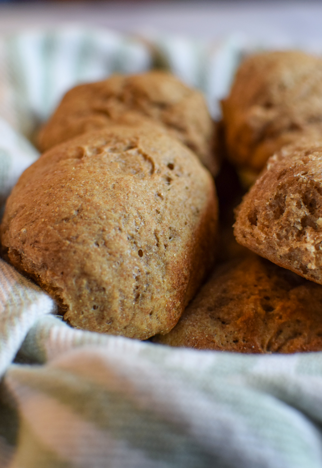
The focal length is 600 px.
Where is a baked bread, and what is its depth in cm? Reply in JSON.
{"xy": [135, 110], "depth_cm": 23.5}
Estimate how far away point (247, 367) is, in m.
0.16
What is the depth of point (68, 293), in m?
0.17
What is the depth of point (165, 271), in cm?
18.5
